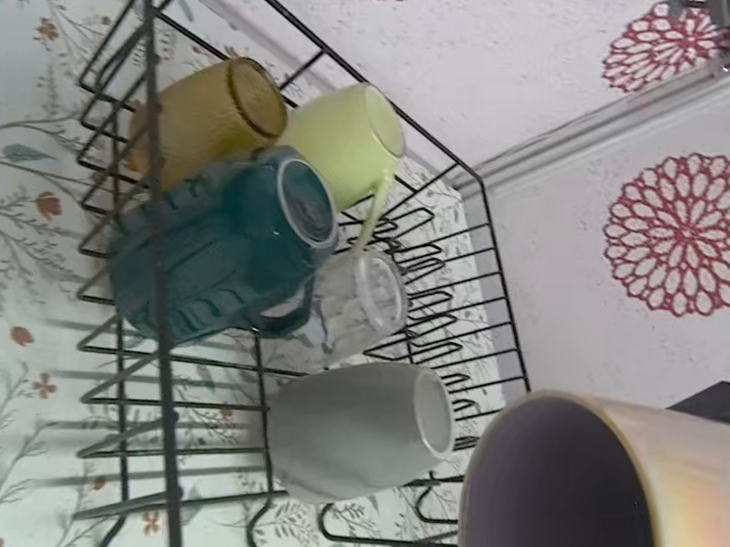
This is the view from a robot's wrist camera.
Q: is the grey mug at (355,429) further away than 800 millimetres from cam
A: no
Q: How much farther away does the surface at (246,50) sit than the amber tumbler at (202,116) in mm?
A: roughly 191 millimetres
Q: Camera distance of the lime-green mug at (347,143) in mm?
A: roughly 418 millimetres
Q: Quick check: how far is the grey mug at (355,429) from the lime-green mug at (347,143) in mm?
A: roughly 179 millimetres
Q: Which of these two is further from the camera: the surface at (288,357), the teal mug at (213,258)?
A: the surface at (288,357)
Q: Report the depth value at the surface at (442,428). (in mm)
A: roughly 367 millimetres
